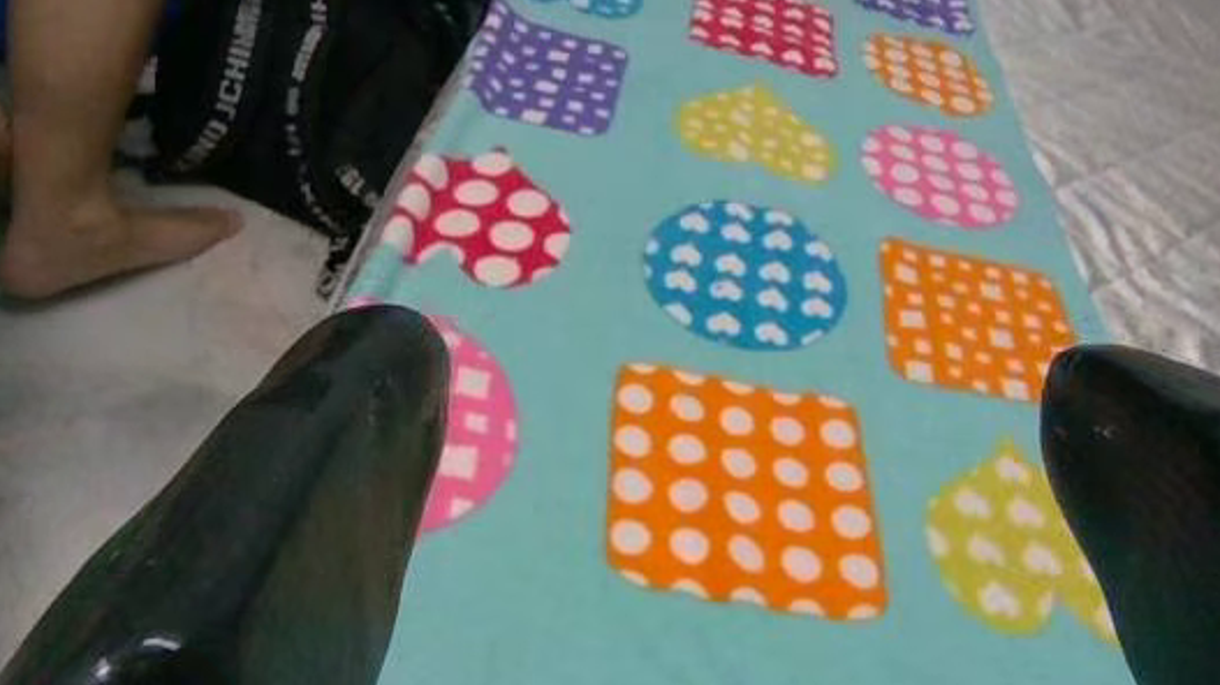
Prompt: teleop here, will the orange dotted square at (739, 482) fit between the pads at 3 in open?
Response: no

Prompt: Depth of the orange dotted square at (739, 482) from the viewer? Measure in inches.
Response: 18.6 in

